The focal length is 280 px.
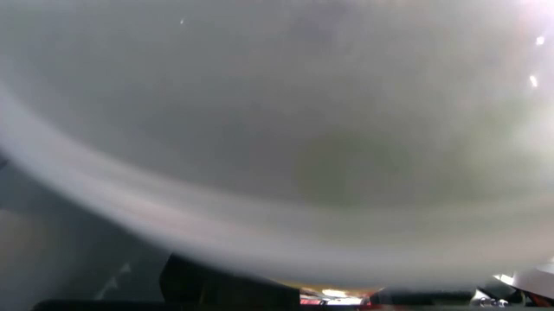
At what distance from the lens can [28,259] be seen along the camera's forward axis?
230 mm

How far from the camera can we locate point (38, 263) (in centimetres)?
22.9
